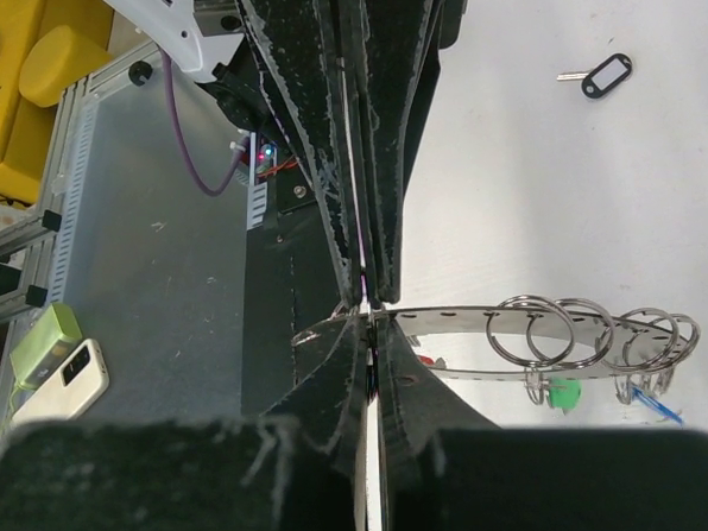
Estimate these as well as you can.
pixel of the black tag ... (601, 74)
farther item, the phone vs pixel (503, 88) ... The phone.
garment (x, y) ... Not in view.
